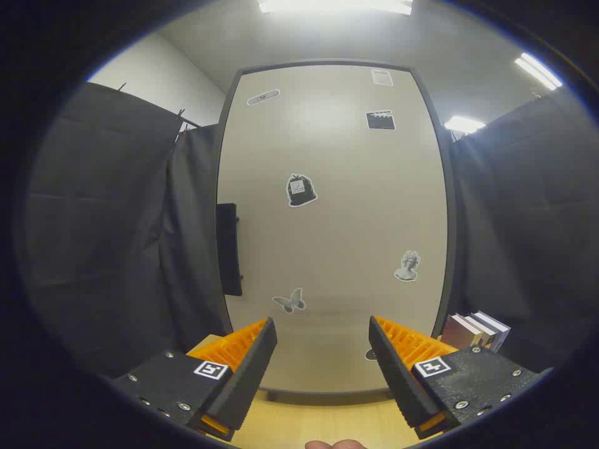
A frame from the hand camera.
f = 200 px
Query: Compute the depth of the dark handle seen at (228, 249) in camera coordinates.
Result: Maybe 27.3 centimeters.
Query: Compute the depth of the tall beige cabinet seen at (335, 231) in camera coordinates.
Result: Maybe 27.4 centimeters.
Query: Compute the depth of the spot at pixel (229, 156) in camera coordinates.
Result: Maybe 30.3 centimeters.
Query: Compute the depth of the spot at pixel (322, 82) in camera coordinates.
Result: Maybe 28.1 centimeters.
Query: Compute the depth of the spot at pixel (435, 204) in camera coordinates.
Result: Maybe 24.8 centimeters.
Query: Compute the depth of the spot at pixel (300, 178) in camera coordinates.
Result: Maybe 28.3 centimeters.
